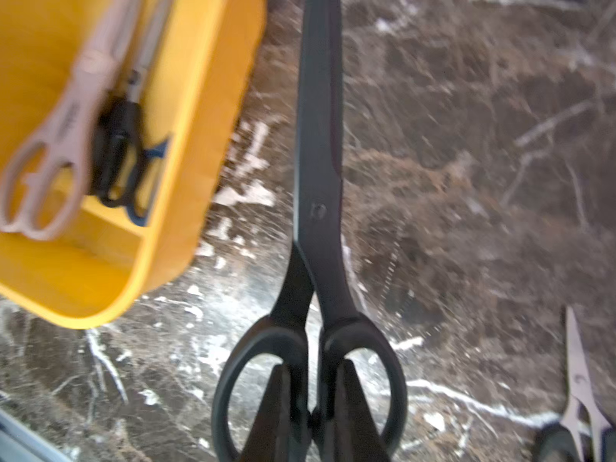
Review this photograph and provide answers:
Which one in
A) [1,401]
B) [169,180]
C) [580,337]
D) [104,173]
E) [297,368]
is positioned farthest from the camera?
[1,401]

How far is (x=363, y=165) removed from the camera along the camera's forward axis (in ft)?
0.570

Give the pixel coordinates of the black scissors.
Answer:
(318, 179)

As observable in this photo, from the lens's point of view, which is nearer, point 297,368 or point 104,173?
point 297,368

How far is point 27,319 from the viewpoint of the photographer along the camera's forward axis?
8.98 inches

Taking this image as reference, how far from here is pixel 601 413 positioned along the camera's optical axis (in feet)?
0.513

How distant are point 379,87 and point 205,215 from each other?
14.5 centimetres

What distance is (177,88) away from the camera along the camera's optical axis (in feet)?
0.634

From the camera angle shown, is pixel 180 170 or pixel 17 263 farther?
pixel 17 263

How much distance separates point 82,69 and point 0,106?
0.057m

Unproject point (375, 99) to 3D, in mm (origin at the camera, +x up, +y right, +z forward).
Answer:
(80, 44, 171)

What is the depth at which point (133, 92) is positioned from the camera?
0.622 feet

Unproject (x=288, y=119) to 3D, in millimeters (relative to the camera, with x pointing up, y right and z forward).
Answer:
(72, -13, 181)

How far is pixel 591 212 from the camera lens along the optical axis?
15.3 cm

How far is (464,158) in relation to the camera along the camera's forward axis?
16.3 centimetres

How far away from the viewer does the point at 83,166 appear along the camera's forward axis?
0.174 m

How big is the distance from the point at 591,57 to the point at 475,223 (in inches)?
4.16

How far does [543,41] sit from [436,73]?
0.194 feet
